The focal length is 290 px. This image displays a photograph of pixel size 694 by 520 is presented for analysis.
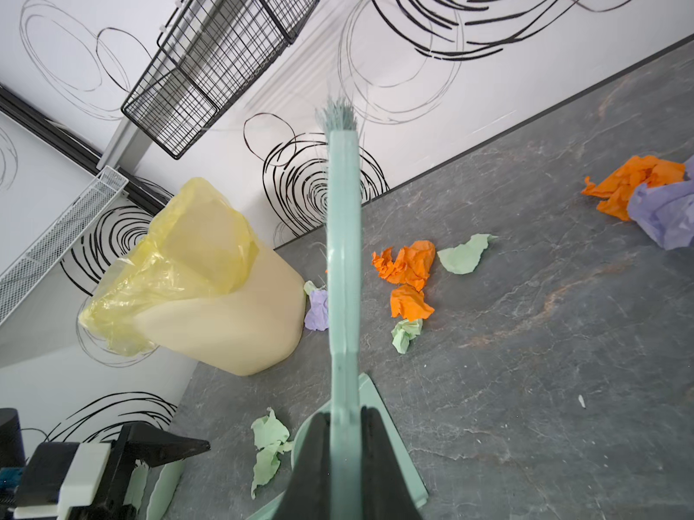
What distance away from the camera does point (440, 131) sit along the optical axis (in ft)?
1.748

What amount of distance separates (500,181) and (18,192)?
0.941m

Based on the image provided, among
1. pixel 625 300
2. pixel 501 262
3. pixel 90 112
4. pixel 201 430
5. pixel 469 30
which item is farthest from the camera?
pixel 90 112

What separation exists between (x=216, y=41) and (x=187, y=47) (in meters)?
0.050

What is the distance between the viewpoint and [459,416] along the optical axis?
0.289m

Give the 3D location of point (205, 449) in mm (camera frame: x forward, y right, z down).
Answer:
(326, -160, 200)

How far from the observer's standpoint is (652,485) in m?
0.194

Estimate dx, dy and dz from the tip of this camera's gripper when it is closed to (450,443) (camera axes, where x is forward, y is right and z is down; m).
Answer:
(0.188, 0.101, 0.116)

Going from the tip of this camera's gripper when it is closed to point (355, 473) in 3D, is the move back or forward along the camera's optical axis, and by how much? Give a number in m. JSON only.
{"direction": "back", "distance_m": 0.024}

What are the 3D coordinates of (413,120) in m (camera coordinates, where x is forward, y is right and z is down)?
(0.531, 0.120, -0.238)

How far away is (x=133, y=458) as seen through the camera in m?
0.301

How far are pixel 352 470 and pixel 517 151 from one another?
0.485 m

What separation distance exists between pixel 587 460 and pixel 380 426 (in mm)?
236

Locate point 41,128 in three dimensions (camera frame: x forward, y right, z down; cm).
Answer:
(65.5, -69.8, -28.2)

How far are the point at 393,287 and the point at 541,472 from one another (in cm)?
25.8

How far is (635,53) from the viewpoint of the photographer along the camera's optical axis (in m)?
0.401

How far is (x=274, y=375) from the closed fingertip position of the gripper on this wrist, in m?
0.458

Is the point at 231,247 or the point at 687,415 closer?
the point at 687,415

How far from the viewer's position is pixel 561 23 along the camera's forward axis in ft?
1.297

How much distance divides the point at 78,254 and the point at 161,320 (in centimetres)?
46.2

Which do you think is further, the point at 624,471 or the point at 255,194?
the point at 255,194

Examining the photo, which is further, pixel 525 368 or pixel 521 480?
pixel 525 368

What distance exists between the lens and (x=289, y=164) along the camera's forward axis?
0.663 metres

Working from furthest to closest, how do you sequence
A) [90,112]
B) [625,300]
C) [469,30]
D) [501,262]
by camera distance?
[90,112]
[469,30]
[501,262]
[625,300]

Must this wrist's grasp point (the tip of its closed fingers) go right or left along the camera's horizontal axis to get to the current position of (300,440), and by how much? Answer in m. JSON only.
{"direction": "left", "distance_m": 0.062}

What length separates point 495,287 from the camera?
0.340m

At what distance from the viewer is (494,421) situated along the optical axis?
0.883ft
